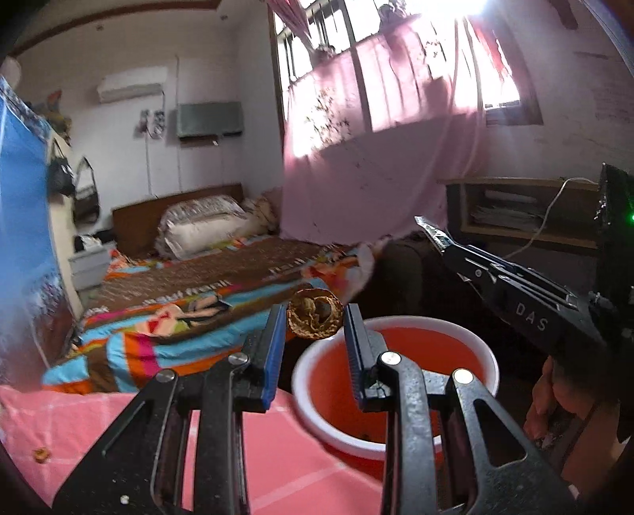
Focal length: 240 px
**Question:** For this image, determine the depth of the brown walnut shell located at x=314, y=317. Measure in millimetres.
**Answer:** 124 mm.

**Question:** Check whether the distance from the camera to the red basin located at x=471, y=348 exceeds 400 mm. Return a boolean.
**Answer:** False

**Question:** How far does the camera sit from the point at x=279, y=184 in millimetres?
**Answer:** 1987 mm.

